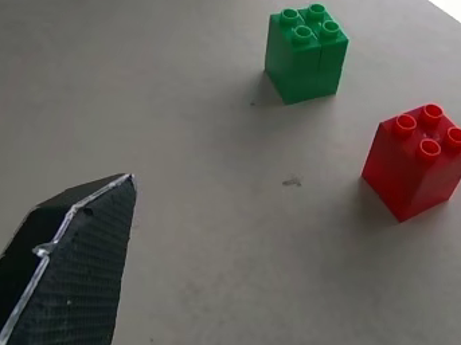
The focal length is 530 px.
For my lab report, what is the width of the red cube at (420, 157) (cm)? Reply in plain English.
The real width of the red cube at (420, 157) is roughly 4.6 cm.
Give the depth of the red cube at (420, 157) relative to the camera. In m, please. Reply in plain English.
The camera is separated from the red cube at (420, 157) by 0.211 m.
